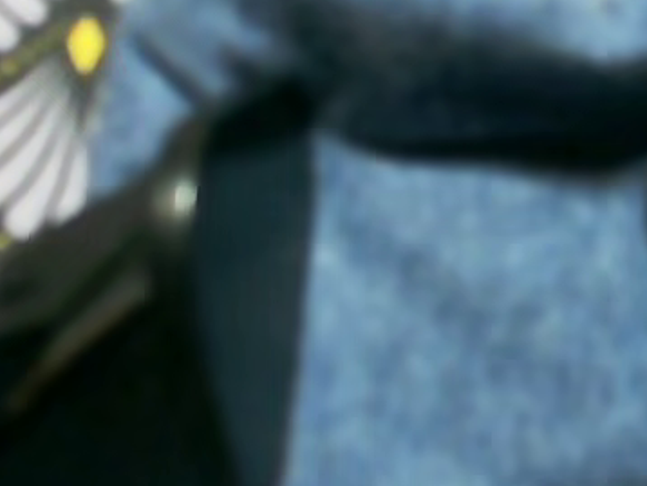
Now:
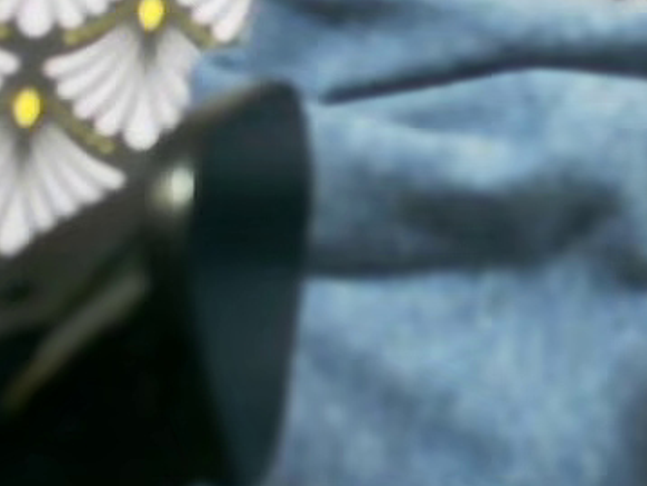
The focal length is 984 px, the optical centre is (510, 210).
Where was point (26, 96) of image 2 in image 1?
out of view
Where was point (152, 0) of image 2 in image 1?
out of view
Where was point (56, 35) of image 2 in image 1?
out of view
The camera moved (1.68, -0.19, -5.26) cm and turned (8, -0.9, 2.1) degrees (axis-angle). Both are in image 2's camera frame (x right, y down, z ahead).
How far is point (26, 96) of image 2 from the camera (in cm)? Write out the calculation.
Same point in image 1: out of view, so can't triangulate
Depth by eye ≈ 17.1 cm
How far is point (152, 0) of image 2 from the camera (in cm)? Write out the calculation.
Same point in image 1: out of view, so can't triangulate
Depth by eye ≈ 18.0 cm
